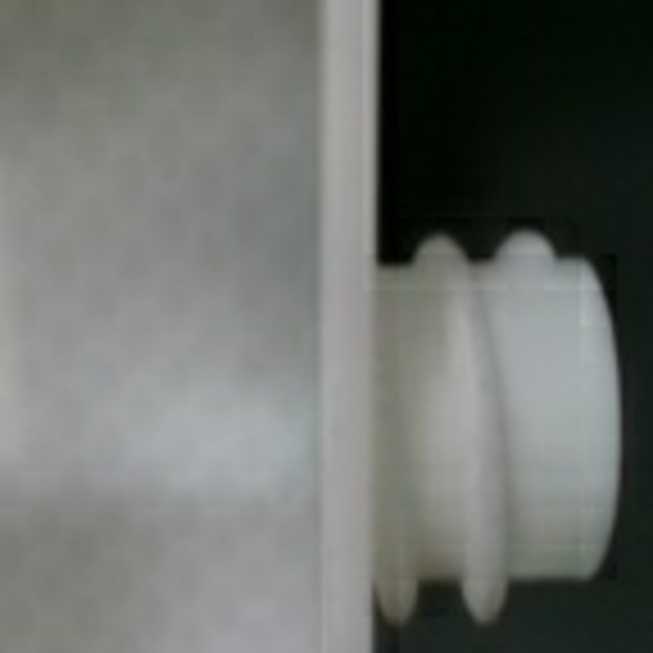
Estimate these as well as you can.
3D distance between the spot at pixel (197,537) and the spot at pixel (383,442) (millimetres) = 50
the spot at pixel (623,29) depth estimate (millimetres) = 103
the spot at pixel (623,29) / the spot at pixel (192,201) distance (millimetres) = 62
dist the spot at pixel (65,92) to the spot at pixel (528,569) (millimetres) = 69
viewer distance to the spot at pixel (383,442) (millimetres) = 70
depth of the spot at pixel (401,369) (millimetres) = 70
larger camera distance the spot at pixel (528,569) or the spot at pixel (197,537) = spot at pixel (197,537)
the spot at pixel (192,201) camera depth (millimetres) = 101
